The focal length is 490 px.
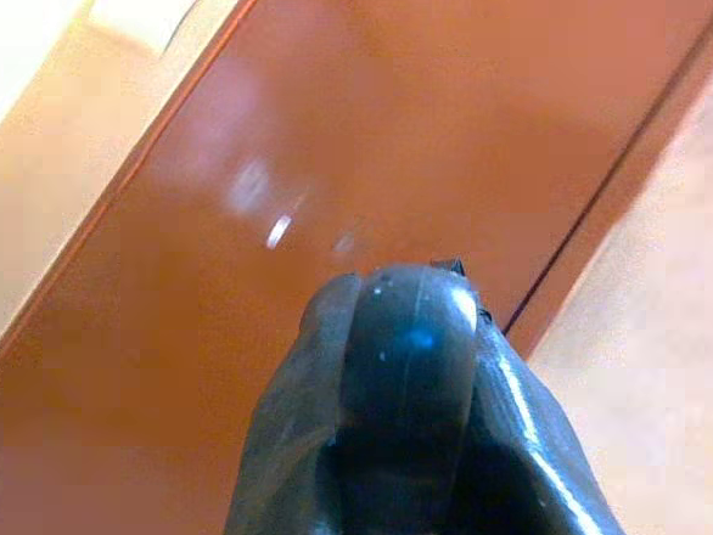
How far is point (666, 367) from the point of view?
0.56 metres

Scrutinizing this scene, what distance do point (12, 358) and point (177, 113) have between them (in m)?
0.58

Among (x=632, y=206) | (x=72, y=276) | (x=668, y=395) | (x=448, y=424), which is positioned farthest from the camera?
(x=72, y=276)

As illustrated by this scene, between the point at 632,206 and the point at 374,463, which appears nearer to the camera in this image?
the point at 374,463

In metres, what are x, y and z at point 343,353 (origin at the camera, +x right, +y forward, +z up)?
(-0.002, 0.068, -0.012)

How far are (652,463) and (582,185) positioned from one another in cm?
36.9

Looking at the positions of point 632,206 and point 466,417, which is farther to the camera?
point 632,206

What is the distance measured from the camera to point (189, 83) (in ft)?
3.37

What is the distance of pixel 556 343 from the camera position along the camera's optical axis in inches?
24.75

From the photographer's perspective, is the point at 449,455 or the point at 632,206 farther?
the point at 632,206

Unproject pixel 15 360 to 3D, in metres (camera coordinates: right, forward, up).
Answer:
(-0.654, 0.942, -0.178)

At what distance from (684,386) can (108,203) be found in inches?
39.59

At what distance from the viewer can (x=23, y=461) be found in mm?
866

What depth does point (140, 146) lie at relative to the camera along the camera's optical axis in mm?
1012

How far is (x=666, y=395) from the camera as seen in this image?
21.44 inches

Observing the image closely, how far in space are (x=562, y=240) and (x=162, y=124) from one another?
804mm

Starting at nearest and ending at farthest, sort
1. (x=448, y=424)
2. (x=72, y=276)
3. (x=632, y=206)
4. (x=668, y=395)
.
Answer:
1. (x=448, y=424)
2. (x=668, y=395)
3. (x=632, y=206)
4. (x=72, y=276)

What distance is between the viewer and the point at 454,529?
60 millimetres

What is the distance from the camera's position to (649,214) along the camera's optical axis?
2.133 ft

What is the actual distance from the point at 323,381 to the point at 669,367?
614mm

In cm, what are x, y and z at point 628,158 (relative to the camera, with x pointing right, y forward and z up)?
(38.2, 69.3, 15.3)

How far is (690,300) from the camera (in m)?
0.58
